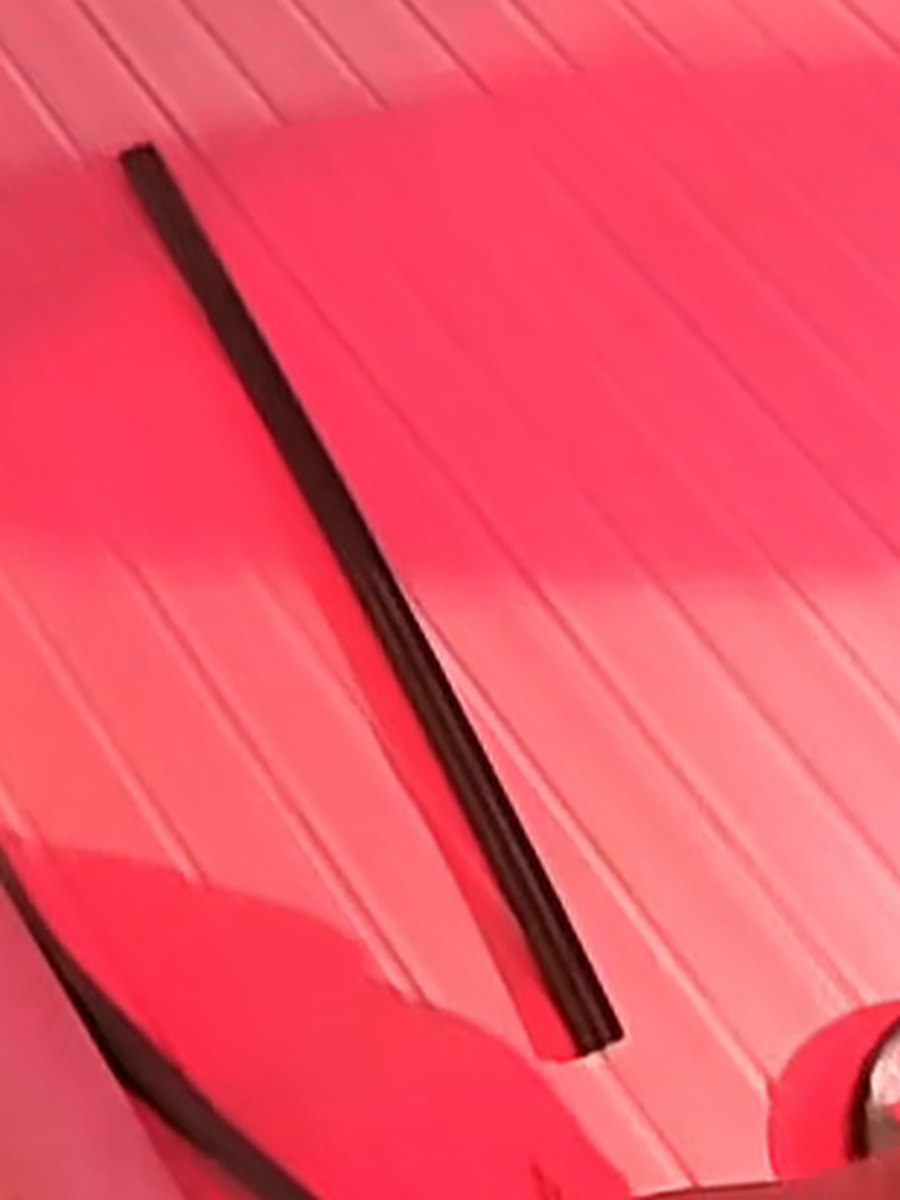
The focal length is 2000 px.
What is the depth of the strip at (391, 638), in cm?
53.5
